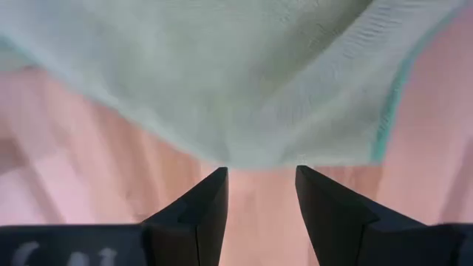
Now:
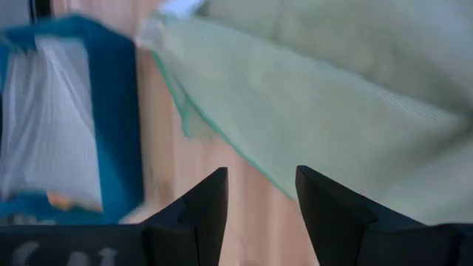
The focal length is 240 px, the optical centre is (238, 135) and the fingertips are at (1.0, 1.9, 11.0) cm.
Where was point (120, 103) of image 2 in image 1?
out of view
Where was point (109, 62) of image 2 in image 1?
out of view
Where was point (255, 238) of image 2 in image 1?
[139, 190]
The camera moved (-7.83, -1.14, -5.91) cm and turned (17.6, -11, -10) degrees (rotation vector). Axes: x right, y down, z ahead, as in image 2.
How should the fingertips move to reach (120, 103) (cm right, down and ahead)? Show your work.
In image 1: out of view, so can't triangulate
Depth: about 28.6 cm
Right of the camera = (x - centre x) * depth / focal length = (120 - 238) * 28.6 / 240 = -14.1 cm
Down from the camera = (y - centre y) * depth / focal length = (103 - 135) * 28.6 / 240 = -3.8 cm
Offset = (right, down, depth) - fingertips = (-14.1, -3.8, 28.6) - (1.0, 1.9, 11.0) = (-15.1, -5.7, 17.6) cm
Would the fingertips close on that exact spot? no
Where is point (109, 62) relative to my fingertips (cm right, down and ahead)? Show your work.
In image 1: out of view, so can't triangulate
Depth: about 26.7 cm
Right of the camera: about -14.6 cm
Down from the camera: about -8.2 cm
Offset = (right, down, depth) - fingertips = (-14.6, -8.2, 26.7) - (1.0, 1.9, 11.0) = (-15.6, -10.1, 15.7) cm
Would the fingertips close on that exact spot? no
